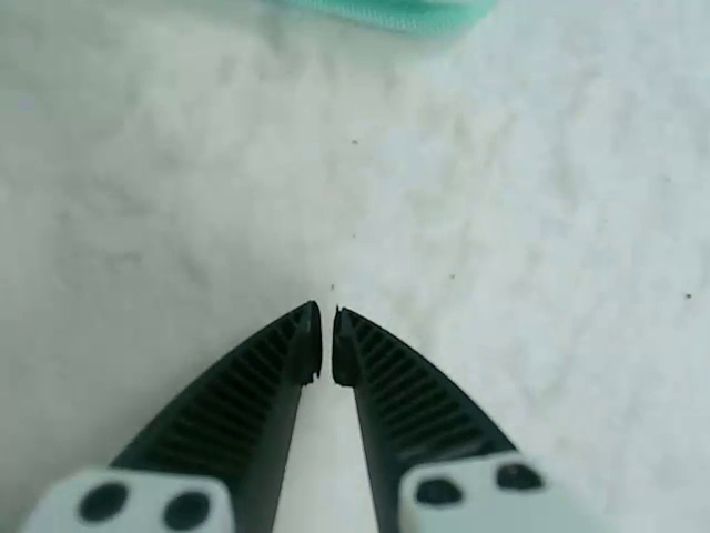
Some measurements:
- camera proximity the point at (236, 378) vs the point at (160, 211): point at (236, 378)
- estimated depth of the point at (200, 233) (millimeters): 171
- camera range to the point at (230, 179) (millimeters): 176
- the point at (93, 213) z-depth (millimeters): 163
- Euclidean distance the point at (230, 179) to the point at (236, 378) (millimeters): 90
- depth reading for the point at (104, 172) (millimeters): 165
- depth at the point at (343, 419) (millimeters): 175
